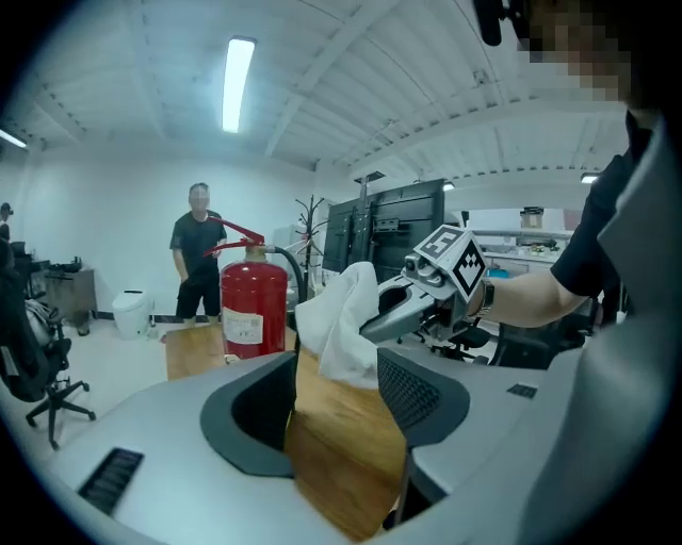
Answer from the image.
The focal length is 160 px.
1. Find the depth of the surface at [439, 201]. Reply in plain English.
About 0.80 meters from the camera.
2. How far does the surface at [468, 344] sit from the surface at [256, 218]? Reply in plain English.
Around 3.17 meters.
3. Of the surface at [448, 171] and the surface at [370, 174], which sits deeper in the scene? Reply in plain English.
The farther one is the surface at [448, 171].
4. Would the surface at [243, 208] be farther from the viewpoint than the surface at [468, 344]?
yes
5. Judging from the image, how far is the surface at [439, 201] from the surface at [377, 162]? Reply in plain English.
My estimate is 1.99 meters.
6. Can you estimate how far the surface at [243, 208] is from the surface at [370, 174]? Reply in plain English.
I'd say 1.96 meters.
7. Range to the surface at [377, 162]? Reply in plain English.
Depth: 2.29 meters.
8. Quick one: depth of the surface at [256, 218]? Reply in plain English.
It's roughly 2.28 meters from the lens.
